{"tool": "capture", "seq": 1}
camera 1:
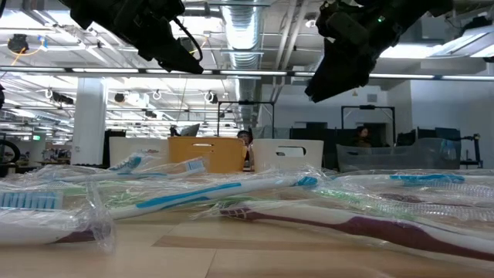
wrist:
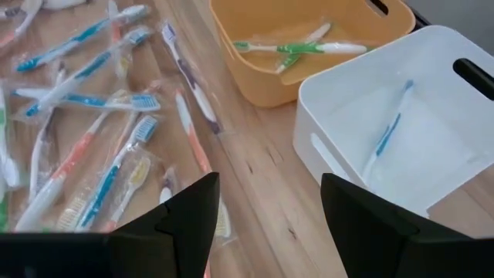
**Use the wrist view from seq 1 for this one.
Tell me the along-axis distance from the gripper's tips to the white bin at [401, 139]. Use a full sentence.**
The forward distance from the fingertips along the tool axis to the white bin at [401, 139] is 6.5 inches.

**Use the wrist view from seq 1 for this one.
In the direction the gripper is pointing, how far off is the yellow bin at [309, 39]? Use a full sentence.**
Projected onto the approach axis, the distance from the fingertips to the yellow bin at [309, 39] comes to 10.8 inches.

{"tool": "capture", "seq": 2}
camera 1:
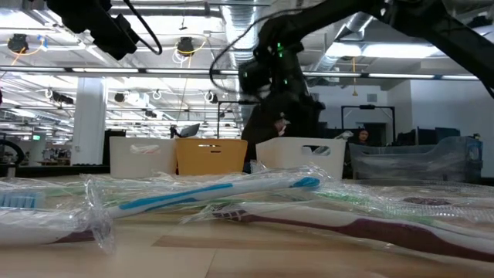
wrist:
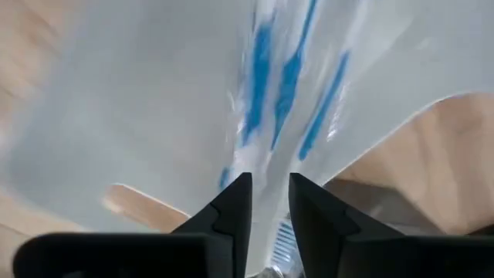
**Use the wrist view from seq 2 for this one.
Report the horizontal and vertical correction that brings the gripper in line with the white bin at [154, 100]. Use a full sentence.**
Depth aside, aligning with the white bin at [154, 100] needs a move of 2.8 inches left and 0.8 inches up.

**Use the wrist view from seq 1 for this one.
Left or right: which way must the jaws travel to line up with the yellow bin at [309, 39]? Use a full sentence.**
To bring the tool in line with the yellow bin at [309, 39], nudge it right.

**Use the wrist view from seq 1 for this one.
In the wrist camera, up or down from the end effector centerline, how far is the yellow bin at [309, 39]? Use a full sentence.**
On the wrist cam picture, the yellow bin at [309, 39] is away from where the fingers aim, vertically, by 2.6 inches up.

